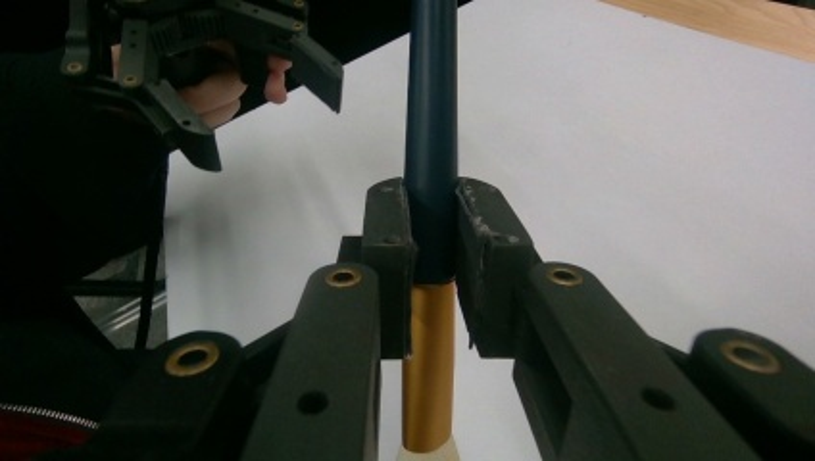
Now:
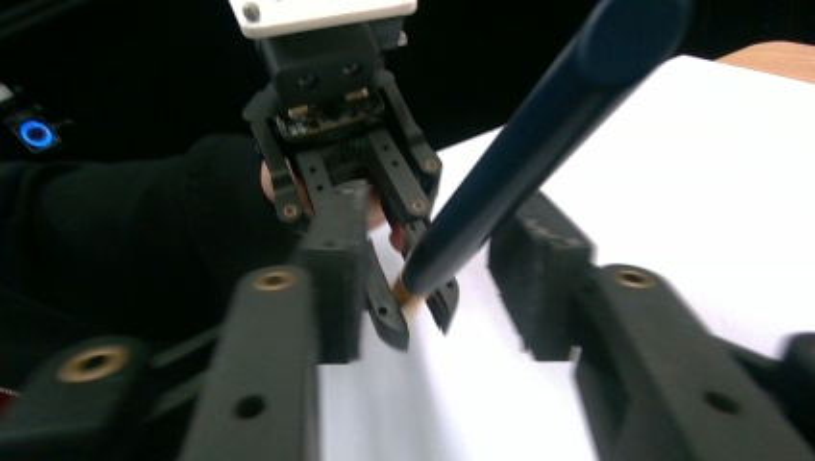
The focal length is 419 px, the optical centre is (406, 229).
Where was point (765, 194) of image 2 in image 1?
[570, 104]
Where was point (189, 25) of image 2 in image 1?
out of view
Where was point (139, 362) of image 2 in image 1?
on the gripper
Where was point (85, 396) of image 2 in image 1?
on the gripper
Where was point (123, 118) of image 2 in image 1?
out of view
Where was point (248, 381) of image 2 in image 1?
on the gripper
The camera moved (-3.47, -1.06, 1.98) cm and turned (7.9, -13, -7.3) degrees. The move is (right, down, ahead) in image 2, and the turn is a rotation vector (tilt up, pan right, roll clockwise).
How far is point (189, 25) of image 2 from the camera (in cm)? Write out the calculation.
Match in image 1: out of view, so can't triangulate
Depth by eye ≈ 84.7 cm
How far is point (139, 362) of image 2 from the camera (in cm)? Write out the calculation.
Match in image 1: it moves with the camera, so can't triangulate
Depth by eye ≈ 6.1 cm
